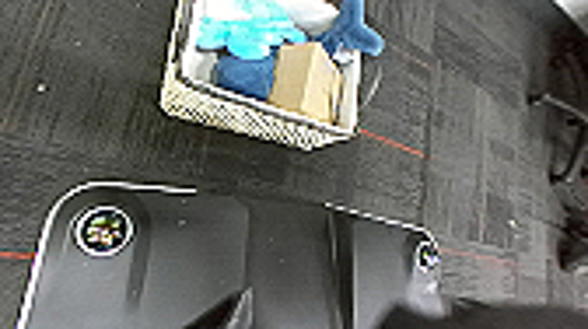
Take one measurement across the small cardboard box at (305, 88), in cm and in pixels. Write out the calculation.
Actual span ≈ 13.4 cm
Edge pixels: (301, 114), (313, 45)
Apparent span = √((313 − 301)² + (114 − 45)²) = 70 px
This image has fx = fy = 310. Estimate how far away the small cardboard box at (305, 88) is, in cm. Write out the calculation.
Depth = focal length × actual span ÷ apparent span = 310 × 13.4 ÷ 70 = 59.3 cm
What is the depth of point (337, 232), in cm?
55.4
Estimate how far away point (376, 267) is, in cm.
53.8
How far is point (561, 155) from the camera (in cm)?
161.1
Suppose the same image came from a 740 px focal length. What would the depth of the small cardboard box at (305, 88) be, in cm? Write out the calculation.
Depth = focal length × actual span ÷ apparent span = 740 × 13.4 ÷ 70 = 141.7 cm
